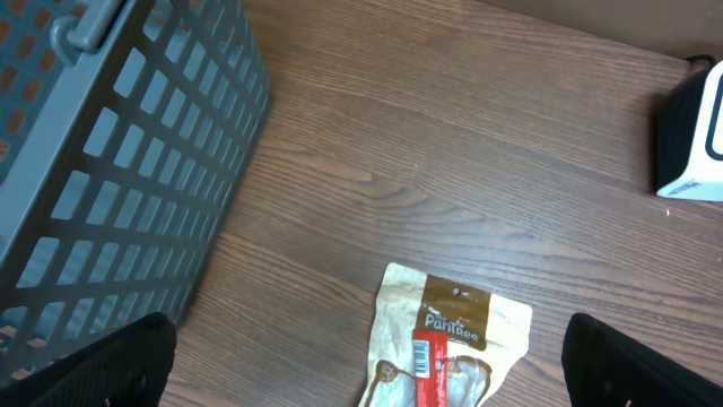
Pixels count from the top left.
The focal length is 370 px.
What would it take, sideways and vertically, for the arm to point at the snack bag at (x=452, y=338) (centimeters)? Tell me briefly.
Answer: Jog 8.7 centimetres to the right and 20.0 centimetres down.
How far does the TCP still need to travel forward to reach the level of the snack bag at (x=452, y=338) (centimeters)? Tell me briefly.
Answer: 19.1 centimetres forward.
